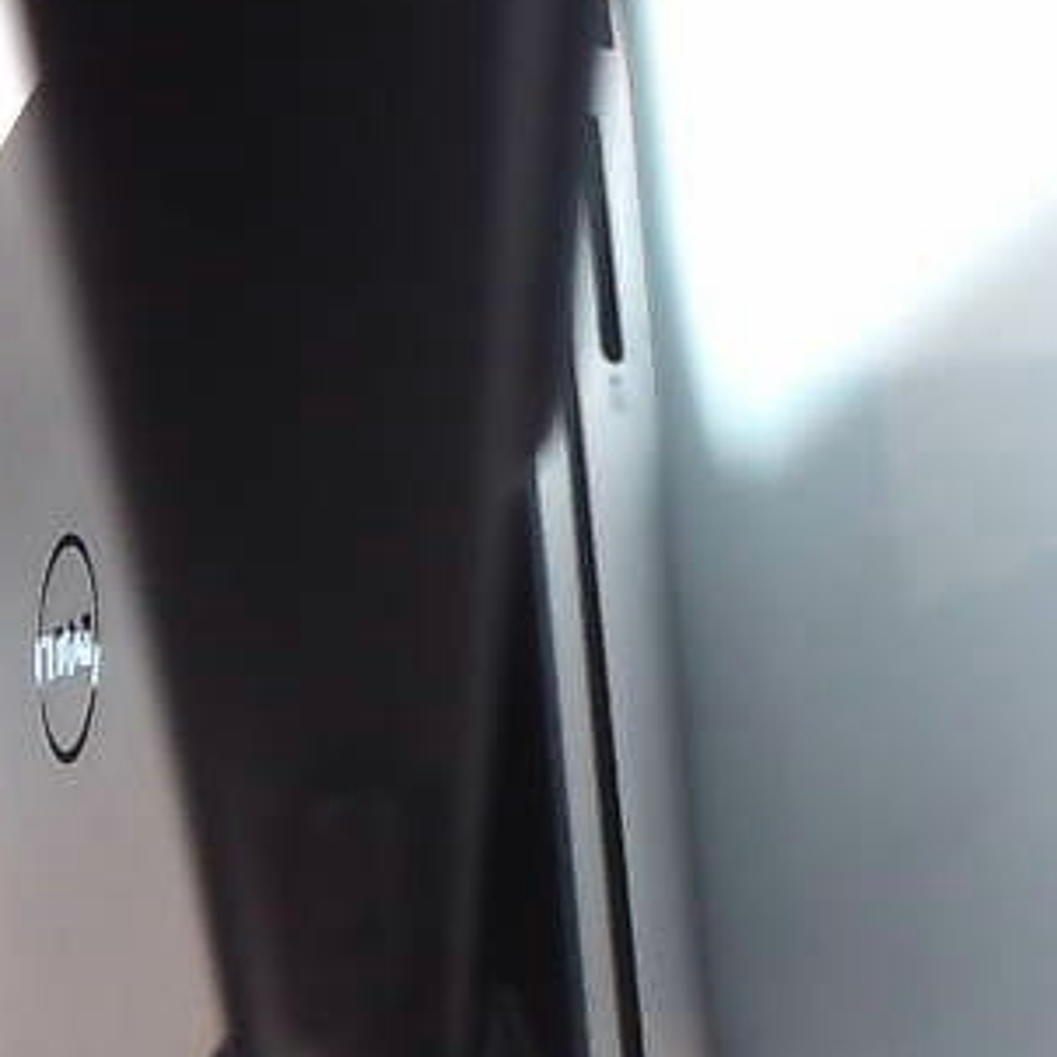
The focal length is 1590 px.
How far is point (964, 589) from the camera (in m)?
0.124
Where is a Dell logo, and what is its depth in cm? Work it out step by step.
Position in the image: (71, 645)
Opposite edges: (68, 533), (68, 761)
Apparent span = 761 - 533 = 228 px
Actual span ≈ 3.8 cm
Distance from the camera = focal length × actual span / apparent span = 1590 × 3.8 / 228 = 26.5 cm
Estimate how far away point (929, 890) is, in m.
0.125
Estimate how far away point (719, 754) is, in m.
0.150
